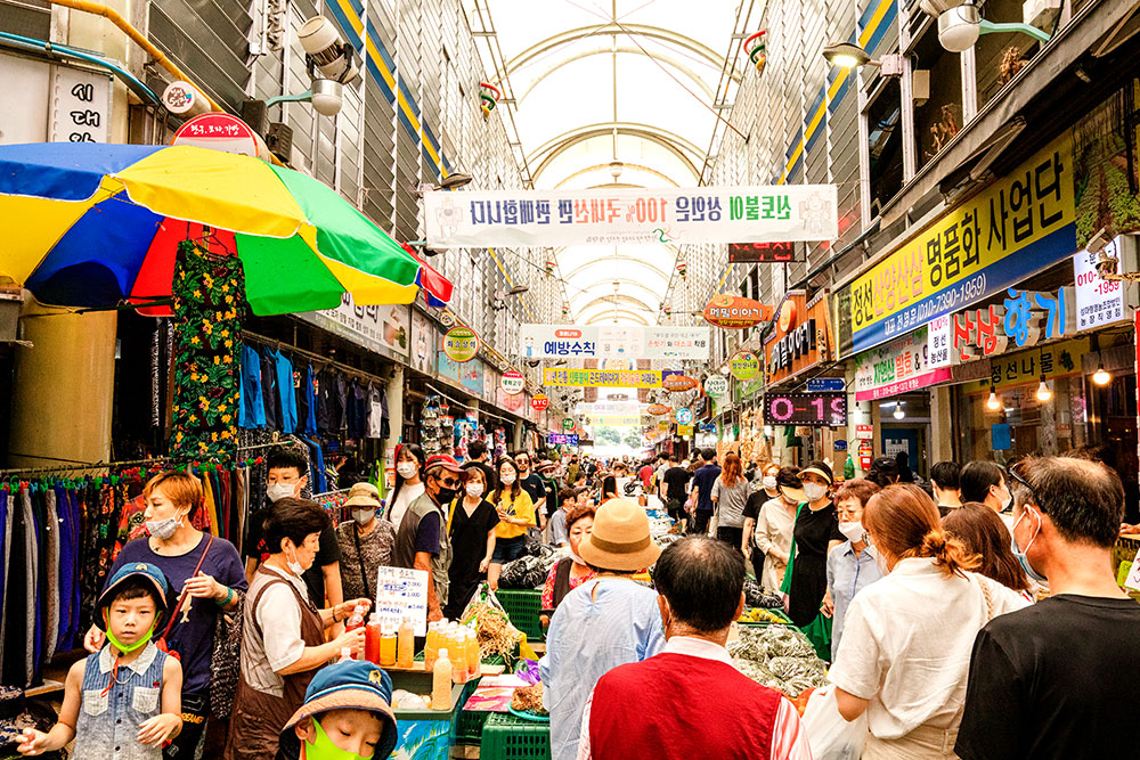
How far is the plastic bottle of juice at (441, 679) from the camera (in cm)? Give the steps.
Edge pixels: (443, 647), (440, 710)
Real size ≈ 32.6 cm
Size in the image = √((443 - 440)² + (710 - 647)²) = 63 px
Focal length ≈ 750 px
Depth = focal length · real size / size in the image = 750 · 32.6 / 63 = 388.1 cm
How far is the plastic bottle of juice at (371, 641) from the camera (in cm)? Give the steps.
Edge pixels: (373, 612), (372, 662)
Real size ≈ 28.0 cm
Size in the image = √((373 - 372)² + (662 - 612)²) = 50 px
Depth = focal length · real size / size in the image = 750 · 28.0 / 50 = 420.0 cm
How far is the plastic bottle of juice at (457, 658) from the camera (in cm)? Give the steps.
Edge pixels: (457, 629), (459, 683)
Real size ≈ 30.7 cm
Size in the image = √((459 - 457)² + (683 - 629)²) = 54 px
Depth = focal length · real size / size in the image = 750 · 30.7 / 54 = 426.4 cm
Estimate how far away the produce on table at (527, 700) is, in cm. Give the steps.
Edge pixels: (511, 699), (543, 699)
Real size ≈ 16.9 cm
Size in the image = 543 - 511 = 32 px
Depth = focal length · real size / size in the image = 750 · 16.9 / 32 = 396.1 cm
